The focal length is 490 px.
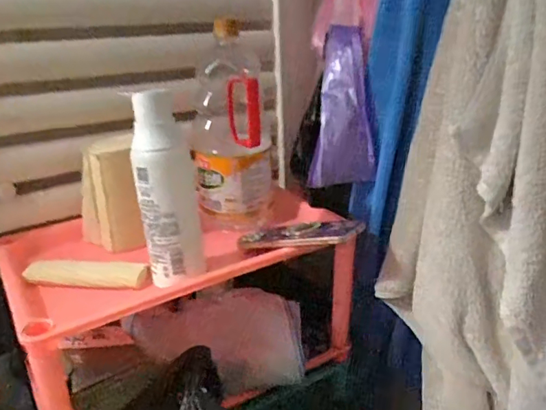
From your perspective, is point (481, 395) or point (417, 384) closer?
point (481, 395)

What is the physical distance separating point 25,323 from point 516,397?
0.513 meters

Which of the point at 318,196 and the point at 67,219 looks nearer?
the point at 67,219

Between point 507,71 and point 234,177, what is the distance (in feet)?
1.227

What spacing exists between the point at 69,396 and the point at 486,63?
0.558 metres

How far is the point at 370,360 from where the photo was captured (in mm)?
687

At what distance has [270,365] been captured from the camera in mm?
678

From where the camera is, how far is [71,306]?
1.978ft

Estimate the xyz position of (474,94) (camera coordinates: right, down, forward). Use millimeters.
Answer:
(213, -117, 522)

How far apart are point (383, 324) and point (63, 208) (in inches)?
19.44

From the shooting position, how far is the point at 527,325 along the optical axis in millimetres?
481

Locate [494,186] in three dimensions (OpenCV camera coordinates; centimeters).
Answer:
(21.7, -1.9, 48.2)

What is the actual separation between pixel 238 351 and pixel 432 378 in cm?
25.8

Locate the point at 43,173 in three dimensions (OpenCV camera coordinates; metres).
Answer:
(-0.336, -0.046, 0.721)

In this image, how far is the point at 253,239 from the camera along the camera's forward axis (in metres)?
0.658

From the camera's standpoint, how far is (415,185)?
0.609m

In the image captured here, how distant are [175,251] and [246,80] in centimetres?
26.3

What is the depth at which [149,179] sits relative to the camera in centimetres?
54.1

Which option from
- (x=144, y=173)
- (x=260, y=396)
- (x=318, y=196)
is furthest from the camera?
(x=318, y=196)

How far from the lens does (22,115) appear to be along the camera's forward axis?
0.687 meters

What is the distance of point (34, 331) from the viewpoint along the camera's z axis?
477 mm

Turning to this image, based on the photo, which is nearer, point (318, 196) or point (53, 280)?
point (53, 280)

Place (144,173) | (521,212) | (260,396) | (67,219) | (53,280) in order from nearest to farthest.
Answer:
(521,212), (144,173), (53,280), (260,396), (67,219)
